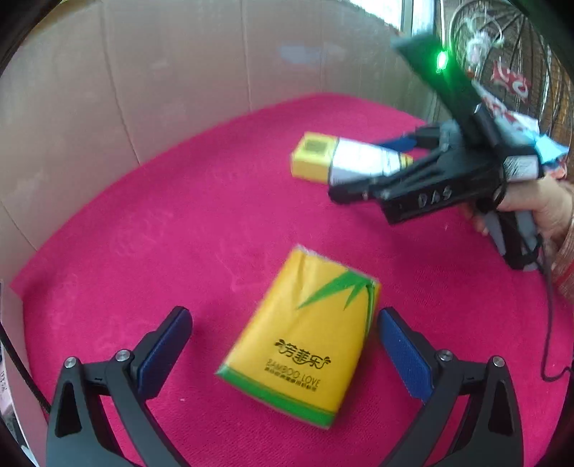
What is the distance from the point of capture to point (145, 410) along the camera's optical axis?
43 mm

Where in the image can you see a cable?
(551, 323)

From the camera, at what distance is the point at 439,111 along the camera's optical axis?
114.1 centimetres

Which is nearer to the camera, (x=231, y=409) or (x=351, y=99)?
(x=231, y=409)

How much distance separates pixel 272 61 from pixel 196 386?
1.387 feet

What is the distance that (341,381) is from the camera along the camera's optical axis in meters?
0.078

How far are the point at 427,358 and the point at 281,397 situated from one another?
0.060 m

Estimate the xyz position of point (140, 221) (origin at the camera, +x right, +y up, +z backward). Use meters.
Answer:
(-0.132, 0.021, -0.172)

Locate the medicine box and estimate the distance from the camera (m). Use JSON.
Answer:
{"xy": [323, 162], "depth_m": 0.179}

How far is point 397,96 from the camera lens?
722 mm

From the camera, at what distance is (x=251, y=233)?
0.161m

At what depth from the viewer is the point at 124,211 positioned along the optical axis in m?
0.182

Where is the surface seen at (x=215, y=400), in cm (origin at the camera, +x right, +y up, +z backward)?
(-3.6, -8.2, -9.2)

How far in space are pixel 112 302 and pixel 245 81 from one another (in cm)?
33.5

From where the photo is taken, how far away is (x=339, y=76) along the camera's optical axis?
40.8 cm

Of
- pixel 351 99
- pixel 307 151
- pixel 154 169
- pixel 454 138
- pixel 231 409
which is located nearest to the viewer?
pixel 231 409

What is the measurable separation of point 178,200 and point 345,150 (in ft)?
0.538

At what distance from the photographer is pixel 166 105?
0.696ft

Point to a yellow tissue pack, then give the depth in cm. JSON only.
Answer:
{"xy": [298, 341], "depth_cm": 8.9}

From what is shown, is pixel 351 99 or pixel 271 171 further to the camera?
pixel 351 99
